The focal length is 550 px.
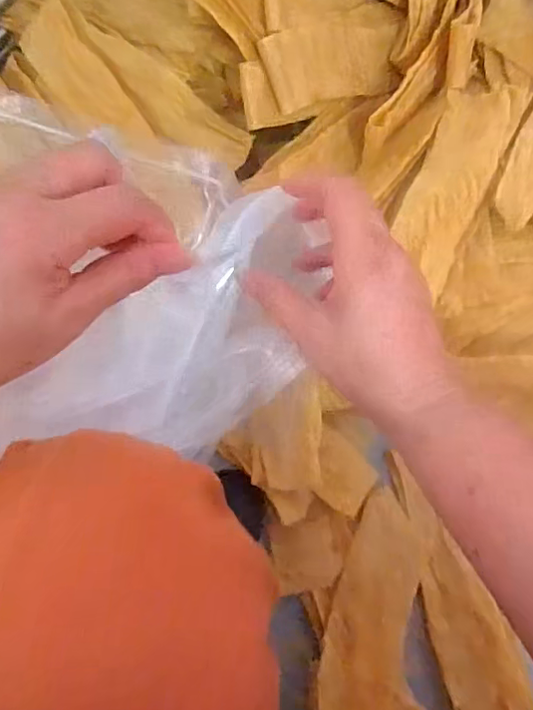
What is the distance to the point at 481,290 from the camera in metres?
0.67

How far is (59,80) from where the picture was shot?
24.17 inches

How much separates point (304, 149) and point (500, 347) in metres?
0.33

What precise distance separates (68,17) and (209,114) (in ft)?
0.66

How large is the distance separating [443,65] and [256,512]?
1.911 feet

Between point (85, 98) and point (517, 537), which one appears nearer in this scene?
point (517, 537)

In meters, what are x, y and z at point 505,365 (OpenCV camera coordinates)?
(0.267, 0.009, 0.645)

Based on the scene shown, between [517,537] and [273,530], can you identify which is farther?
[273,530]

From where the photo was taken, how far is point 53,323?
21.8 cm

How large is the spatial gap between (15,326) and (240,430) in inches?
16.81

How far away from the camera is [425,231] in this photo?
615mm

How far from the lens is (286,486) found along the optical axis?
2.049ft

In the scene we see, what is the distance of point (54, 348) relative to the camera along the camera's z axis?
22.4 centimetres

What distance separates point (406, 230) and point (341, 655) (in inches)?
17.69

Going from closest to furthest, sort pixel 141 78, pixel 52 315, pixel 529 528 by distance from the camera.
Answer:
1. pixel 52 315
2. pixel 529 528
3. pixel 141 78

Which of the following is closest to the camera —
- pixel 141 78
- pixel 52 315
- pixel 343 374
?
pixel 52 315

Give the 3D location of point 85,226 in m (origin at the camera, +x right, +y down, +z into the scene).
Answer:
(-0.071, -0.050, 0.208)

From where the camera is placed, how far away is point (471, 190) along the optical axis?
63.1cm

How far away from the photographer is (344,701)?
589 mm

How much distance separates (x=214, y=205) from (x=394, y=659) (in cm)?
50.2

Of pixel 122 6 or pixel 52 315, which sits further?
pixel 122 6

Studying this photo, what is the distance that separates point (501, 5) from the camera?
71.5cm

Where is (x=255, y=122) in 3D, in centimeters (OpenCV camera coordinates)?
(-1.3, -26.5, 60.5)
